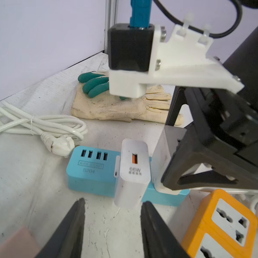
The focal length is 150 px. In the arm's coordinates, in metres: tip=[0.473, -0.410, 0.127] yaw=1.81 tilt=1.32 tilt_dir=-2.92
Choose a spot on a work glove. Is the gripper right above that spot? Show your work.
Work glove: at (113, 107)
Going straight down, the gripper lands at: (110, 247)
Gap right in the image: about 0.002 m
Gap up in the image: about 0.226 m
Image right, in the arm's axes = (cos(yaw), sin(yaw)) = (cos(1.81), sin(1.81)) = (-0.237, 0.972)
Image up, in the arm's axes = (-sin(yaw), cos(yaw)) = (-0.972, -0.237)
Move = gap right * image right + gap up * image up = 0.002 * (-0.237, 0.972) + 0.226 * (-0.972, -0.237) = (-0.220, -0.052) m
Goal = tip + move = (0.473, -0.410) + (-0.220, -0.052) = (0.253, -0.462) m
Distance to move = sqrt((-0.220)^2 + (-0.052)^2) = 0.226 m
Lined up (within 0.02 m)? 0.226 >= 0.02, so no
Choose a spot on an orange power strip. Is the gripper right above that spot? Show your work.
Orange power strip: at (222, 223)
Going straight down, the gripper lands at: (110, 247)
Gap right in the image: about 0.126 m
Gap up in the image: about 0.017 m
Image right, in the arm's axes = (cos(yaw), sin(yaw)) = (cos(1.81), sin(1.81)) = (-0.237, 0.972)
Image up, in the arm's axes = (-sin(yaw), cos(yaw)) = (-0.972, -0.237)
Move = gap right * image right + gap up * image up = 0.126 * (-0.237, 0.972) + 0.017 * (-0.972, -0.237) = (-0.046, 0.118) m
Goal = tip + move = (0.473, -0.410) + (-0.046, 0.118) = (0.427, -0.292) m
Distance to move = sqrt((-0.046)^2 + 0.118^2) = 0.127 m
Lined up (within 0.02 m)? 0.127 >= 0.02, so no
